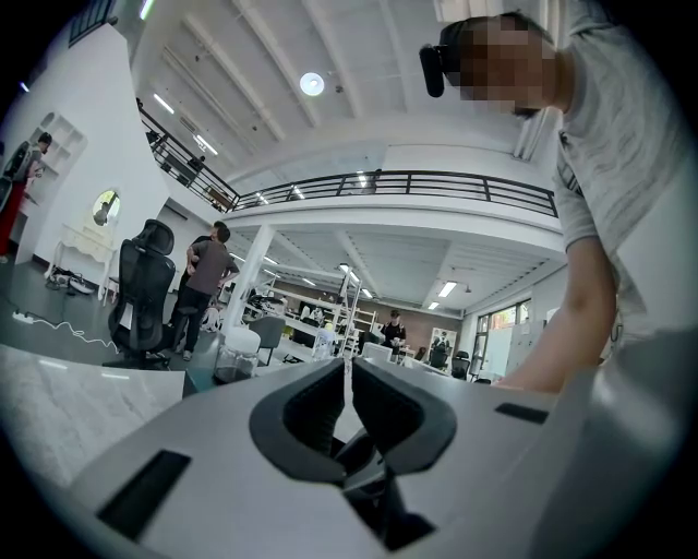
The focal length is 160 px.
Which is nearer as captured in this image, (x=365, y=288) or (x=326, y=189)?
(x=326, y=189)

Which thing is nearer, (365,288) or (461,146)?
(461,146)

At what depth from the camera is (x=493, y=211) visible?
160.1 cm

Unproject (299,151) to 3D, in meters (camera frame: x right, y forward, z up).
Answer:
(-1.424, 4.071, 3.762)

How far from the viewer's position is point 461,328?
5574mm

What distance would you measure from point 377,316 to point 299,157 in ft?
20.91

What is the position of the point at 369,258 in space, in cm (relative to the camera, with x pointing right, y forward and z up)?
(54.0, 406.8, 49.8)

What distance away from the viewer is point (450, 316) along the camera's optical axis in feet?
18.72

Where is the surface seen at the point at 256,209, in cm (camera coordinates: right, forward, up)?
(-205.5, 330.6, 156.8)

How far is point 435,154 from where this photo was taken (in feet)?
8.62

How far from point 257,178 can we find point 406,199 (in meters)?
7.53

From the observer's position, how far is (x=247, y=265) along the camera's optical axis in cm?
287.4

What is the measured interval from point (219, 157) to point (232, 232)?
449.4cm

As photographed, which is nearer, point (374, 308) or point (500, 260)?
point (500, 260)

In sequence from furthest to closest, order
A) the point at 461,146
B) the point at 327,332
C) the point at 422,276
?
the point at 422,276
the point at 461,146
the point at 327,332

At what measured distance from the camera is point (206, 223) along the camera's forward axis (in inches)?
153.92

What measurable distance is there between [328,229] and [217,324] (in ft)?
9.07

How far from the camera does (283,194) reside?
12.994 feet

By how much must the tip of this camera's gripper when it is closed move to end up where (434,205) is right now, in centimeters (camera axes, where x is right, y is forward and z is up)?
(112.5, 179.0, 99.6)

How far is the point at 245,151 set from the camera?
500.4 centimetres

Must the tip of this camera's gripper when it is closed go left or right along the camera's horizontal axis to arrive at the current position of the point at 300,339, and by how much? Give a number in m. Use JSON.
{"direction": "left", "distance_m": 0.897}

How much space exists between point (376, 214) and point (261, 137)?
5909mm

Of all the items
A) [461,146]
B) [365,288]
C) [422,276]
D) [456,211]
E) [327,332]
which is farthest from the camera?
[365,288]

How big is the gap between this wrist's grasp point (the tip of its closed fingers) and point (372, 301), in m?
7.02

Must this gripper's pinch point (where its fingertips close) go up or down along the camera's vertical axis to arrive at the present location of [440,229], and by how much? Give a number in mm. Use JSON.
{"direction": "up", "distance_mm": 660}

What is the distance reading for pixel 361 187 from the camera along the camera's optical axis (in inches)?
109.48

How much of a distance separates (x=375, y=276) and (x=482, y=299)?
11.387 ft
